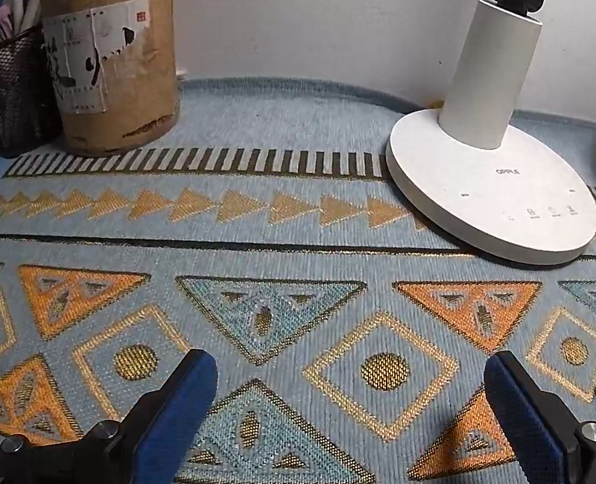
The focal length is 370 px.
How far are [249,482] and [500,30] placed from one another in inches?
10.28

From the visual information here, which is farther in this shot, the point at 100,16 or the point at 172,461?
the point at 100,16

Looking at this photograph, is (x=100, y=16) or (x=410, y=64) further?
(x=410, y=64)

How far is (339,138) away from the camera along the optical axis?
0.838ft

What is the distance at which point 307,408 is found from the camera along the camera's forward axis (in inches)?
4.95

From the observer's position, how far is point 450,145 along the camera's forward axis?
0.752ft

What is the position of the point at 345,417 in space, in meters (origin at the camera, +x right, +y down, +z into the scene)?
(0.016, 0.064, 0.123)

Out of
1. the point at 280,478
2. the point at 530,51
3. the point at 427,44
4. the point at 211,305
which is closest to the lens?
the point at 280,478

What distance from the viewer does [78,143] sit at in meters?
0.23

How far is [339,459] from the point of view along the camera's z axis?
0.369 feet

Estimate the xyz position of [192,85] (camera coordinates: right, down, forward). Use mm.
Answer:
(-94, -134, 291)

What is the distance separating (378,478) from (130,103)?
246 millimetres

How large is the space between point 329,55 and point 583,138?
26.9cm

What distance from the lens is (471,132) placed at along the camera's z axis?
0.743 ft

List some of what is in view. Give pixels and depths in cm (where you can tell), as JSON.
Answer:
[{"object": "black mesh pen cup", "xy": [14, 86]}, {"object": "patterned mat", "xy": [291, 224], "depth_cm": 19.3}, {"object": "cardboard pen holder", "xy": [117, 56], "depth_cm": 18.9}]

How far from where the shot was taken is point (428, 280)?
170 mm

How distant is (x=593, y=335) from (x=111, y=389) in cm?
23.2

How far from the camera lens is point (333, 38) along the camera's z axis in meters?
0.26
